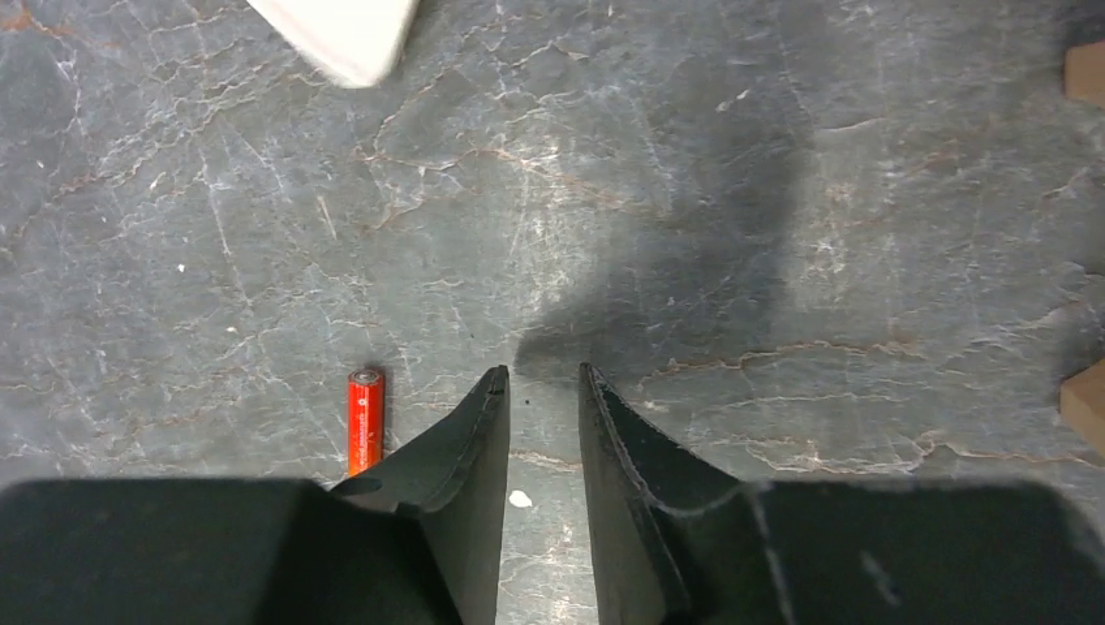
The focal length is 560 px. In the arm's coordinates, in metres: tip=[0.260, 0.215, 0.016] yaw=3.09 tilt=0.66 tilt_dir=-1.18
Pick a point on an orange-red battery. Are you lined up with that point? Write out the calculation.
Orange-red battery: at (366, 380)
Spot straight below the gripper: (552, 369)
Offset right in the image ≈ -0.057 m
Offset up in the image ≈ -0.008 m
Image right, in the arm's axes = (cos(yaw), sin(yaw)) = (cos(3.09), sin(3.09)) = (-0.999, 0.052)
Image up, in the arm's axes = (-sin(yaw), cos(yaw)) = (-0.052, -0.999)
Move = offset right · image right + offset up · image up = -0.057 · (-0.999, 0.052) + (-0.008) · (-0.052, -0.999) = (0.057, 0.005) m
New position = tip + move = (0.260, 0.215) + (0.057, 0.005) = (0.317, 0.220) m
Length of the move = √(0.057² + 0.005²) = 0.057 m
Lined up (within 0.02 m)? 0.057 ≥ 0.02, so no
